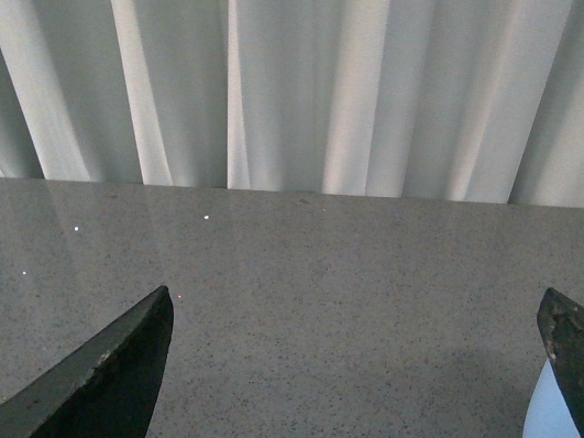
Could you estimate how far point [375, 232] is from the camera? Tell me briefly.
Point [375, 232] sits about 59.4 cm away.
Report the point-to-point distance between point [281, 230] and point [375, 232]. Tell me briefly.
Around 12.8 cm.
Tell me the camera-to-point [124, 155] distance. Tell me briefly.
Around 70.0 cm.
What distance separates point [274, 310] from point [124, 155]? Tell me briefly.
Roughly 39.0 cm.
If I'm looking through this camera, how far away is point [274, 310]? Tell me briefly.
About 46.9 cm from the camera.
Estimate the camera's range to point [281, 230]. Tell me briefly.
It's roughly 59.5 cm from the lens.
